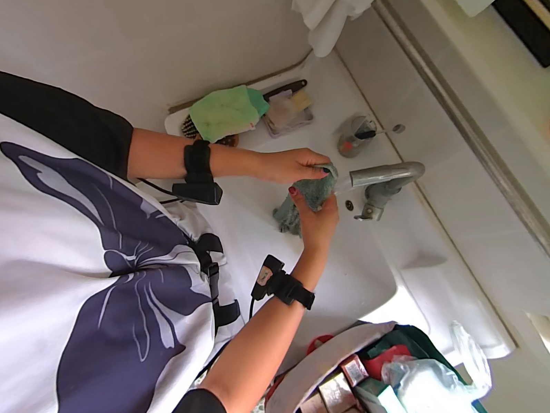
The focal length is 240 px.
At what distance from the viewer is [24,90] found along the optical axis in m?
0.249

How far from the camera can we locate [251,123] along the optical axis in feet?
1.884

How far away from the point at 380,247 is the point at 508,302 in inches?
9.93

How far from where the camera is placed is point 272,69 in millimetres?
624

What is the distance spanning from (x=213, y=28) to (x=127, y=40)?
158 mm

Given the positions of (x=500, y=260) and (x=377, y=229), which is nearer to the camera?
(x=500, y=260)

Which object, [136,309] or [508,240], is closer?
[136,309]

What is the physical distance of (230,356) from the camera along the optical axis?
0.314 m

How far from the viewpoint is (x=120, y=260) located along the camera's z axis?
0.215m

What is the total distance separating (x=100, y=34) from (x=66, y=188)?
0.336 meters

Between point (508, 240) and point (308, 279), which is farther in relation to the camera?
point (508, 240)

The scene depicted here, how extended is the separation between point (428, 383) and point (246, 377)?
0.243m

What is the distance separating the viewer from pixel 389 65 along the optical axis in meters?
0.520

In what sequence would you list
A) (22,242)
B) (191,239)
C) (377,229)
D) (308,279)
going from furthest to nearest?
(377,229), (191,239), (308,279), (22,242)

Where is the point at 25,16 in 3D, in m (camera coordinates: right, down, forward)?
(-0.341, -0.260, 0.329)

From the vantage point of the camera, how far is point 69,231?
18.2cm

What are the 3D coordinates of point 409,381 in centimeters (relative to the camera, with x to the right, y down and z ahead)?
(17.5, 22.9, 31.4)

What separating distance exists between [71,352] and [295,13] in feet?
2.069

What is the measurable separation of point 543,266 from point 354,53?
0.552 meters

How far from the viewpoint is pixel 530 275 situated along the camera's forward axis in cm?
40.0

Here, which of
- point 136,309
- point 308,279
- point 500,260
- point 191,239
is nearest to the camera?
point 136,309

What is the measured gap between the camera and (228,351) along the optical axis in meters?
0.319

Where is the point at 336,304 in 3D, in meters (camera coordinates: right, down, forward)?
(0.161, 0.254, 0.628)
